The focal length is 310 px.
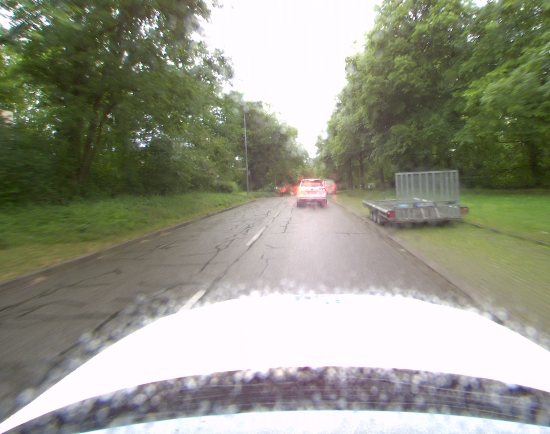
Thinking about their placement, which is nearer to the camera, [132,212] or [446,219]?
[446,219]

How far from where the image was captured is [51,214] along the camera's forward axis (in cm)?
996

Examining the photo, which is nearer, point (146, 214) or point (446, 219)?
point (446, 219)

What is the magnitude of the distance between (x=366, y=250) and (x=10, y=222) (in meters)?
9.02

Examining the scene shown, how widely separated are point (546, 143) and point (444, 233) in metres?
28.8

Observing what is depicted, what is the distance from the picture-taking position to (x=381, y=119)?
2031 centimetres

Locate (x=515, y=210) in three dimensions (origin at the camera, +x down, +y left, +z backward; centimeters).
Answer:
(-17, -788, -939)

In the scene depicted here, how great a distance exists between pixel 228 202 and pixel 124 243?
13.2 m

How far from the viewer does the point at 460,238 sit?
22.4 feet

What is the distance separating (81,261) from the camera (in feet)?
24.8

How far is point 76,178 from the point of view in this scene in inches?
553

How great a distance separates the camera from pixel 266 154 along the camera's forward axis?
49437 millimetres

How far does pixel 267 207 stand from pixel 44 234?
1211 cm

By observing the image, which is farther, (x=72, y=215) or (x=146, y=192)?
(x=146, y=192)

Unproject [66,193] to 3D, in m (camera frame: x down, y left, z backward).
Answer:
(-1.02, 8.24, -13.79)

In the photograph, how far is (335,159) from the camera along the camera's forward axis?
2730 centimetres

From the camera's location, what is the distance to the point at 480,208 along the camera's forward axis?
10.5m

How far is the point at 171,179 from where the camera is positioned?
66.9 ft

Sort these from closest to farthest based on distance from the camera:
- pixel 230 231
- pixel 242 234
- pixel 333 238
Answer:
1. pixel 333 238
2. pixel 242 234
3. pixel 230 231

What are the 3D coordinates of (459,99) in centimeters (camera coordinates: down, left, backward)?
(-667, -1077, -1632)

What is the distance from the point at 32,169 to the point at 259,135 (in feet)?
116

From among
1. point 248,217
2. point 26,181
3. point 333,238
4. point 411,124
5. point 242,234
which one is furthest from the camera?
point 411,124

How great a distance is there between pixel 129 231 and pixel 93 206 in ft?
7.42
